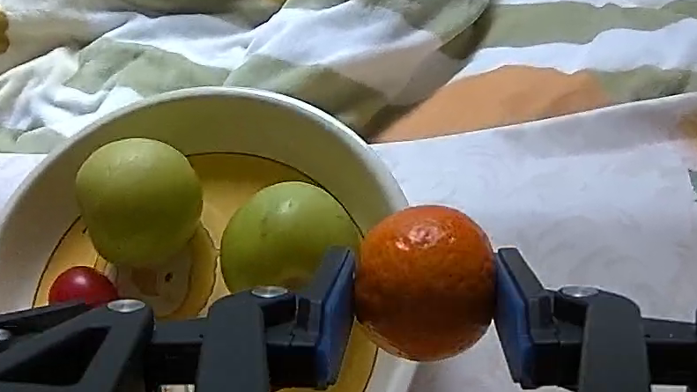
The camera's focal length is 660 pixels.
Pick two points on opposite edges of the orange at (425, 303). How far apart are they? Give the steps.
Physical size ≈ 3.3 cm
Edge pixels: (425, 206), (425, 360)
Size in the image = 360 − 206 = 154 px
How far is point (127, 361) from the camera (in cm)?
7.5
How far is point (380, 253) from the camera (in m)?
0.132
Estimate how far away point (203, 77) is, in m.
0.584
